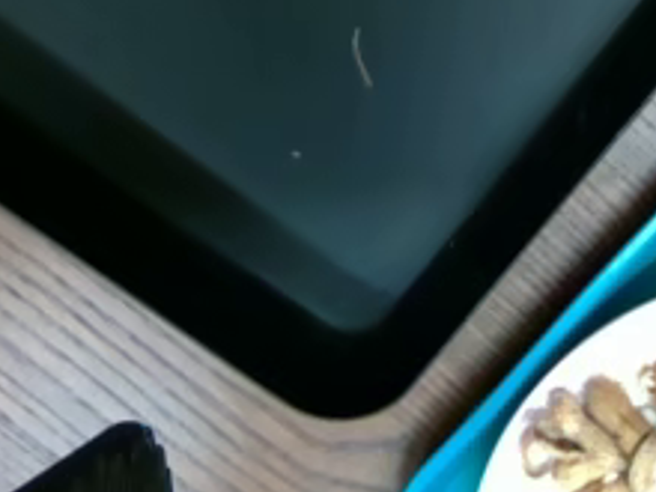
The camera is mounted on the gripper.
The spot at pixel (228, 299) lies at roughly 12.0 inches from the camera.
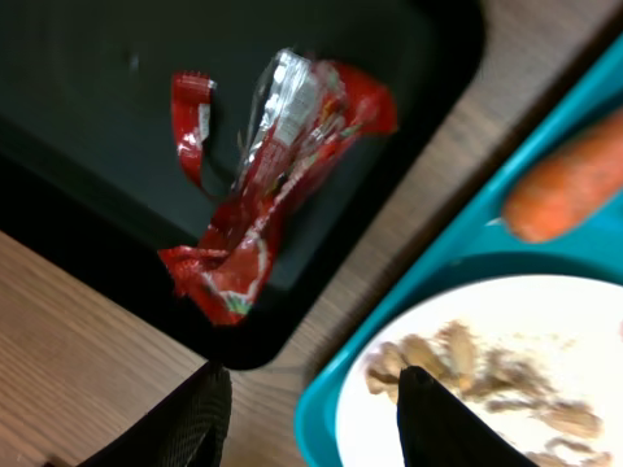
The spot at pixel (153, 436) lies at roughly 2.4 inches from the camera.
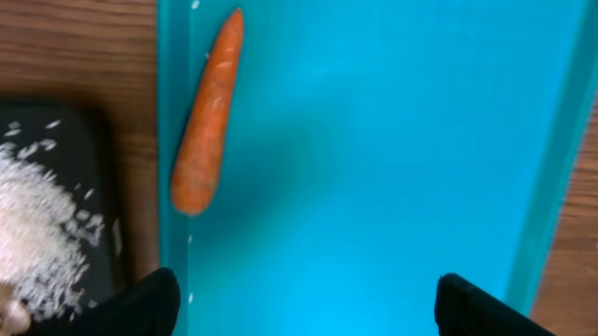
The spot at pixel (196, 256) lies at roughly 10.0 inches from the camera.
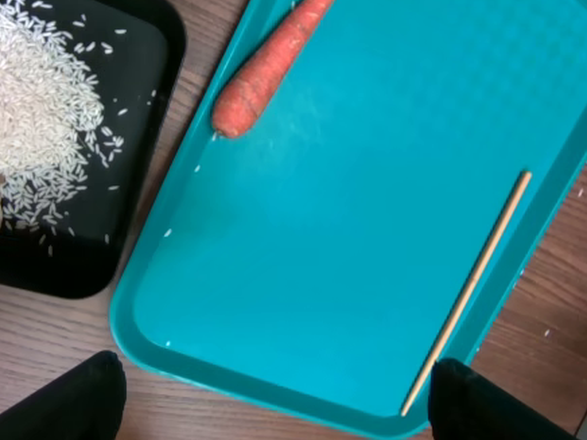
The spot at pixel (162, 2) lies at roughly 9.5 inches from the camera.
